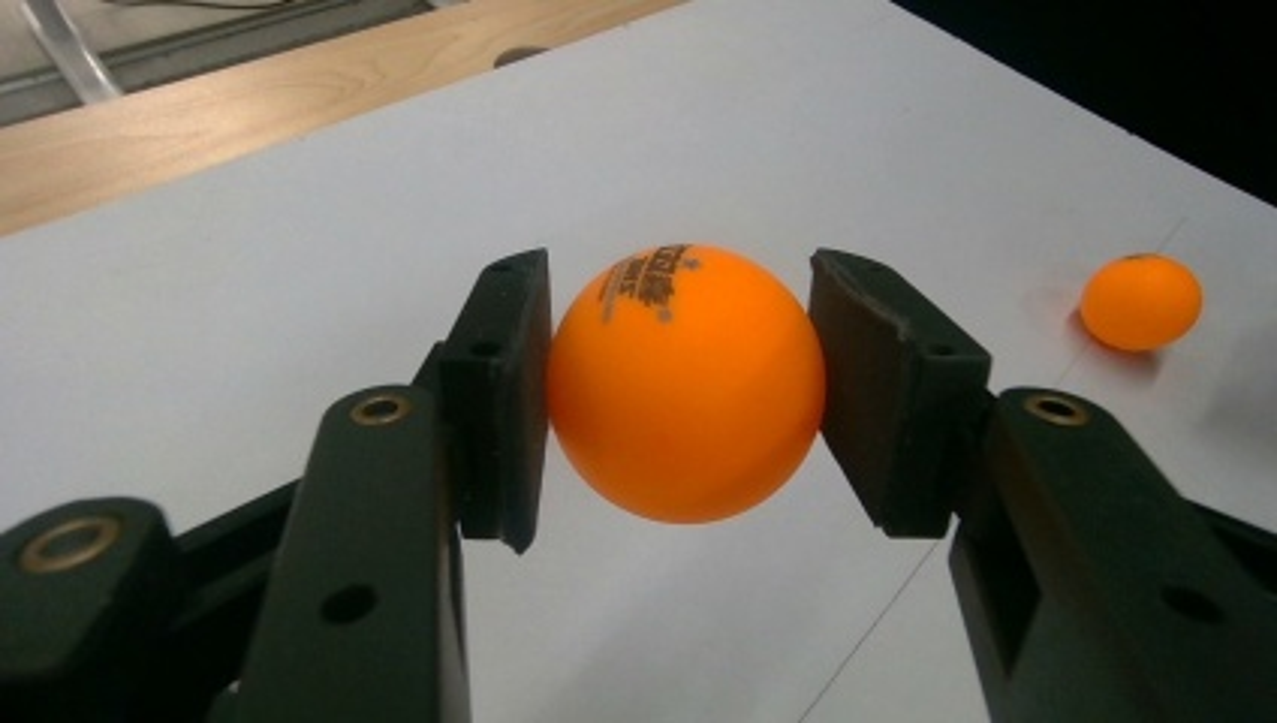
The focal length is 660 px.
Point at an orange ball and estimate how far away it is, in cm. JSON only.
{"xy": [1142, 296], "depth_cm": 26.0}
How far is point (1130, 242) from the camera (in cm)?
33.6
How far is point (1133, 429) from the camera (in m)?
0.260
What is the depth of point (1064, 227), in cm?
33.6
